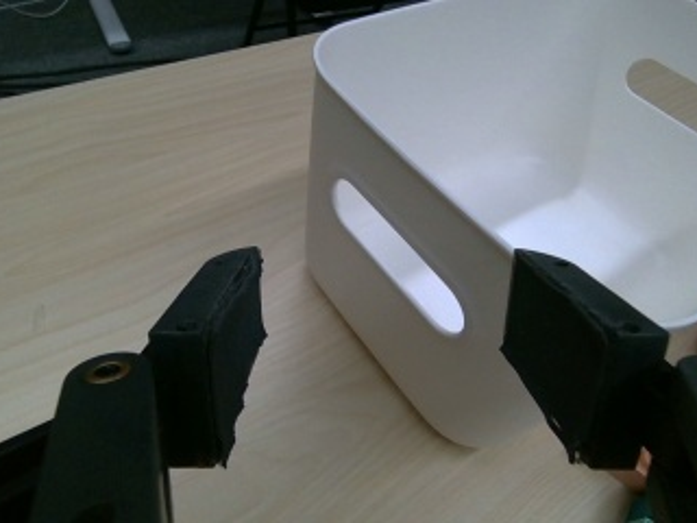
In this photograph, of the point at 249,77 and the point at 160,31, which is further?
the point at 160,31

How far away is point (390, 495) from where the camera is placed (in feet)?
0.765

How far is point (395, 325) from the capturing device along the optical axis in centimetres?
22.4

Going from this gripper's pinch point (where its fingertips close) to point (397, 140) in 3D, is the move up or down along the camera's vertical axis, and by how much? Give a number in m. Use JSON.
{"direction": "up", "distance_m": 0.082}

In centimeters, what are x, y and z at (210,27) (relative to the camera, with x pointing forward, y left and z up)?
(170.5, 50.2, 85.0)

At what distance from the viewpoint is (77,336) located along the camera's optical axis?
26.1 centimetres

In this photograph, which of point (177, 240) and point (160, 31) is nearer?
point (177, 240)

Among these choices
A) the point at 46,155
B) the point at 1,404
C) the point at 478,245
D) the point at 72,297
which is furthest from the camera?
the point at 46,155

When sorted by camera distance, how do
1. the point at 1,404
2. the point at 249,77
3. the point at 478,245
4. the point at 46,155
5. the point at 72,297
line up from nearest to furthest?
the point at 478,245
the point at 1,404
the point at 72,297
the point at 46,155
the point at 249,77

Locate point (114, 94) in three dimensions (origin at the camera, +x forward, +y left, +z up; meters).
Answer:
(0.395, 0.197, 0.140)

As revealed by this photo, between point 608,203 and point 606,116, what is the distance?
0.219ft

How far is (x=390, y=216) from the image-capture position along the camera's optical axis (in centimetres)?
18.7

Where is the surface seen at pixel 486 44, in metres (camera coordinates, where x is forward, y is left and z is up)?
(0.289, -0.085, 0.133)

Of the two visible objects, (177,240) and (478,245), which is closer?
(478,245)

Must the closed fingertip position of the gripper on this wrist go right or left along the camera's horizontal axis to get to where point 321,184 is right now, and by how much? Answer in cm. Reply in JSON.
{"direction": "left", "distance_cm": 2.2}

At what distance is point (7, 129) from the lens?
13.89 inches

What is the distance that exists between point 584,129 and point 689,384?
35.1 cm

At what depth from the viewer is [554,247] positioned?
1.135 ft

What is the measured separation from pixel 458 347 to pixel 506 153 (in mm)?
250

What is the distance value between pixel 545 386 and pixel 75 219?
1.032ft

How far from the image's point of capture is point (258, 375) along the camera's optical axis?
0.858 ft

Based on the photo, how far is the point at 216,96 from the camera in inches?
16.14

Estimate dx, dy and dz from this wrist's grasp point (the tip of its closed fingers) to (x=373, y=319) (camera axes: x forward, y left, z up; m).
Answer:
(0.129, -0.004, -0.022)

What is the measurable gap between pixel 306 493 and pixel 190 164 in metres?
0.245

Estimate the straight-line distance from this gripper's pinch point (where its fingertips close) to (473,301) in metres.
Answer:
0.064

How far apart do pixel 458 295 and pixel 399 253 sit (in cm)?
15.0

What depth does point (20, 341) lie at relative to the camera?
25.5cm
